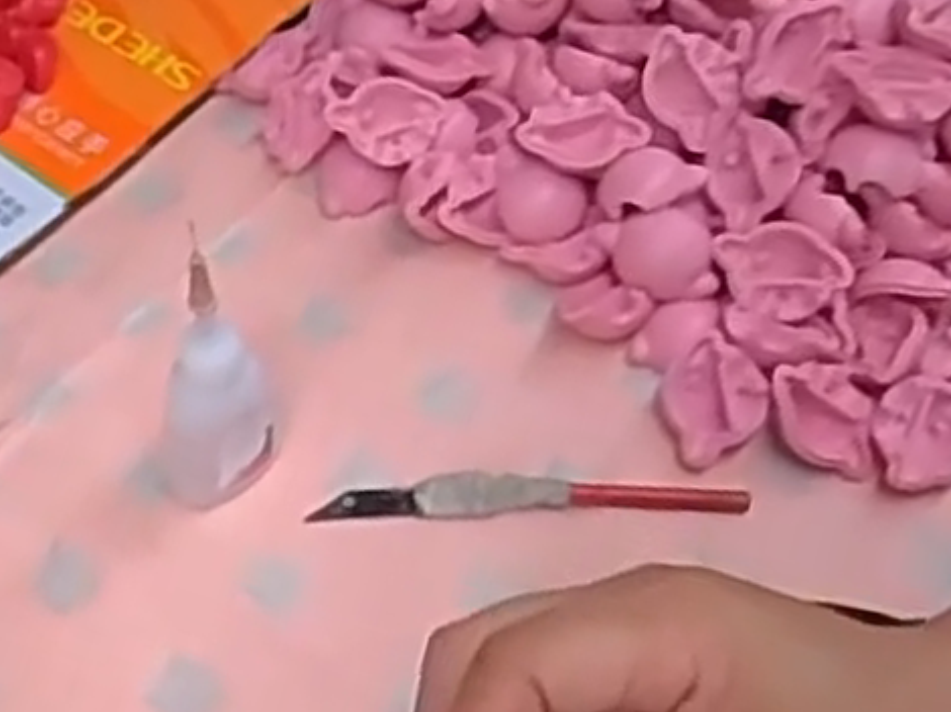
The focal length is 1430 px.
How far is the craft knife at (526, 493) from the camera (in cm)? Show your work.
Edge pixels: (331, 499), (749, 493)
True size across the view ≈ 11.9 cm
Size in pixels = √((749 - 331)² + (499 - 493)²) = 418 px
Depth = focal length · true size / size in pixels = 1430 · 11.9 / 418 = 40.7 cm
